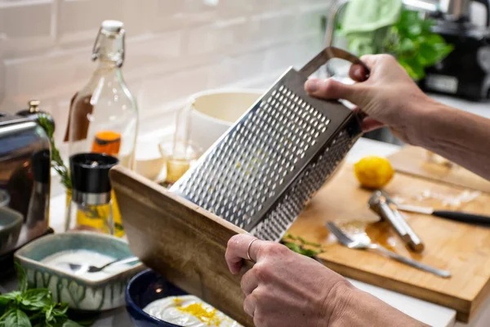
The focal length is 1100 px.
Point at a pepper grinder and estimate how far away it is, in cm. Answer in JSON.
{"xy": [91, 192], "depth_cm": 140.4}
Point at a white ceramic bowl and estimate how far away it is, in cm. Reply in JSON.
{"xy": [218, 113], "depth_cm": 172.2}
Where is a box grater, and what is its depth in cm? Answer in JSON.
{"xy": [273, 155], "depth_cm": 137.4}
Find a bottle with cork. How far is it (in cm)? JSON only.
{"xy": [105, 109], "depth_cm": 158.6}
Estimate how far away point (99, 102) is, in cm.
157.7
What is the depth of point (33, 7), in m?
1.551
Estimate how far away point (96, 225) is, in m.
1.467
